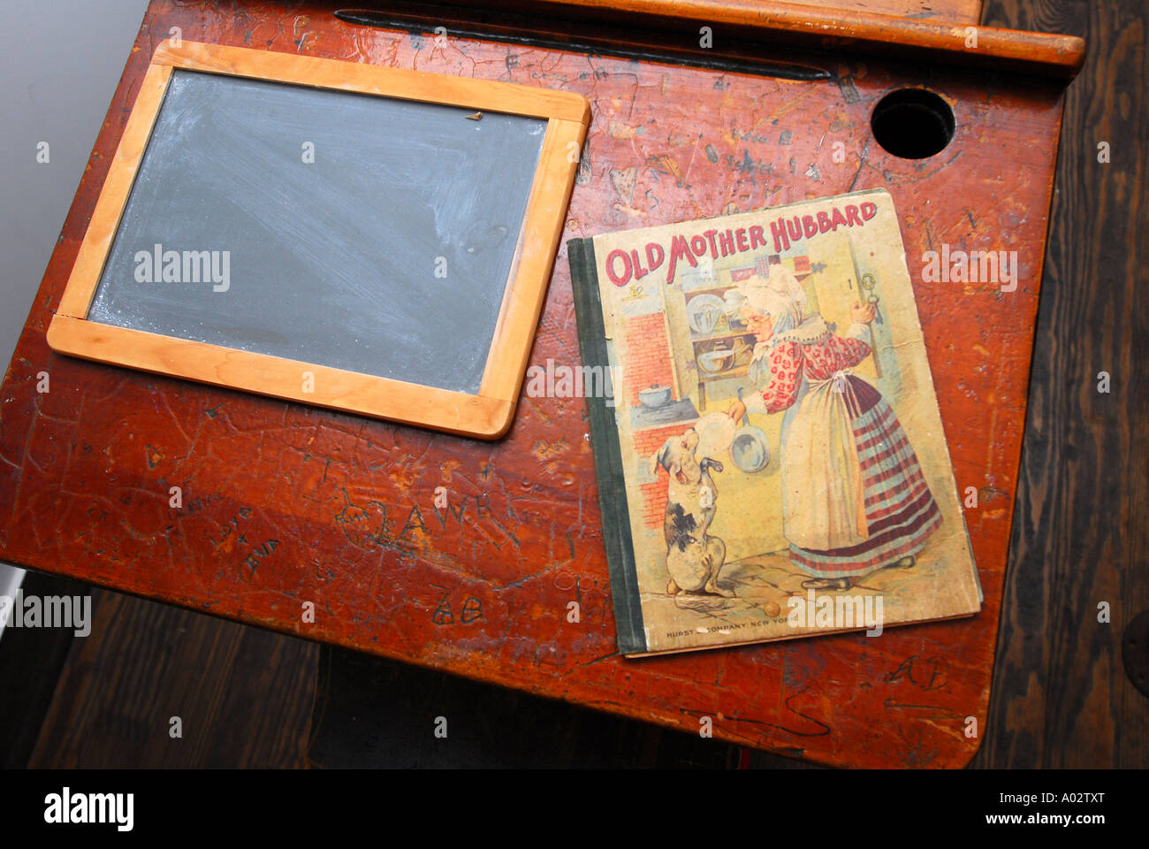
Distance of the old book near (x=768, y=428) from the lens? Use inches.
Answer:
23.9 in
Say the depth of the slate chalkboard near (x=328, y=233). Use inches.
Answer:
26.1 in
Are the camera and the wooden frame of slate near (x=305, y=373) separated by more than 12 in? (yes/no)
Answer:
Yes
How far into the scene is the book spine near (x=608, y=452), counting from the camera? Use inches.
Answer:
24.2 in
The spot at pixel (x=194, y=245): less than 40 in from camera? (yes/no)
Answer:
Yes
